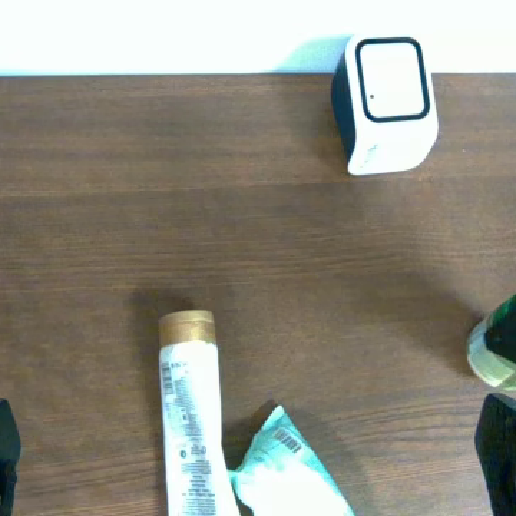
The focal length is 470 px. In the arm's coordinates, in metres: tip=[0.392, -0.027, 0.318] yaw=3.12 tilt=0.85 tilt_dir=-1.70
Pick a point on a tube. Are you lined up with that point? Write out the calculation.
Tube: at (199, 492)
Where the gripper would land if lowered vertically: (207, 440)
Error right in the picture ≈ -0.004 m
Error up in the picture ≈ -0.037 m
Picture right, in the arm's axes = (cos(yaw), sin(yaw)) = (cos(3.12), sin(3.12)) = (-1.000, 0.022)
Picture up, in the arm's axes = (-sin(yaw), cos(yaw)) = (-0.022, -1.000)
Move = error right × picture right + error up × picture up = -0.004 × (-1.000, 0.022) + (-0.037) × (-0.022, -1.000) = (0.005, 0.037) m
Target = tip + move = (0.392, -0.027) + (0.005, 0.037) = (0.397, 0.010) m
Length of the move = √(0.005² + 0.037²) = 0.037 m
Lined up (within 0.02 m)? 0.037 ≥ 0.02, so no
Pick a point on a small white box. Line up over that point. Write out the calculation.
Small white box: at (384, 109)
Where the gripper would land if lowered vertically: (207, 440)
Error right in the picture ≈ 0.160 m
Error up in the picture ≈ 0.304 m
Picture right, in the arm's axes = (cos(yaw), sin(yaw)) = (cos(3.12), sin(3.12)) = (-1.000, 0.022)
Picture up, in the arm's axes = (-sin(yaw), cos(yaw)) = (-0.022, -1.000)
Move = error right × picture right + error up × picture up = 0.160 × (-1.000, 0.022) + 0.304 × (-0.022, -1.000) = (-0.167, -0.300) m
Target = tip + move = (0.392, -0.027) + (-0.167, -0.300) = (0.225, -0.327) m
Length of the move = √((-0.167)² + (-0.300)²) = 0.343 m
Lined up before the move (within 0.02 m)? 0.343 ≥ 0.02, so no
